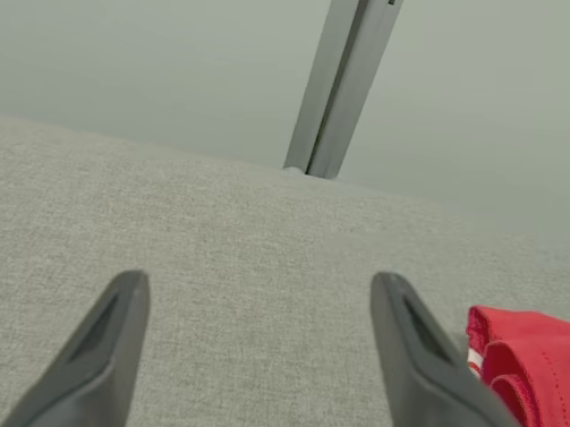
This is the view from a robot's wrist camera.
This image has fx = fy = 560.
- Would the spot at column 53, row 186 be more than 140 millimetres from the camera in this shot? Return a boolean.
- True
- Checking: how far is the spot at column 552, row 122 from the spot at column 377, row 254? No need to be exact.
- 533 millimetres
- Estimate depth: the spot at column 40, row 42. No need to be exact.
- 624 millimetres
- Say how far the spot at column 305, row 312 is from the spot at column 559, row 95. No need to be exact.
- 613 millimetres
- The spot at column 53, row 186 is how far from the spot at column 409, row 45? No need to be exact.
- 501 millimetres
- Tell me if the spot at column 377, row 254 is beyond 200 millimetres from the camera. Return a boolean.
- True
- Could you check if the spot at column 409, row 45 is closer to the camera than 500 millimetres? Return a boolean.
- False
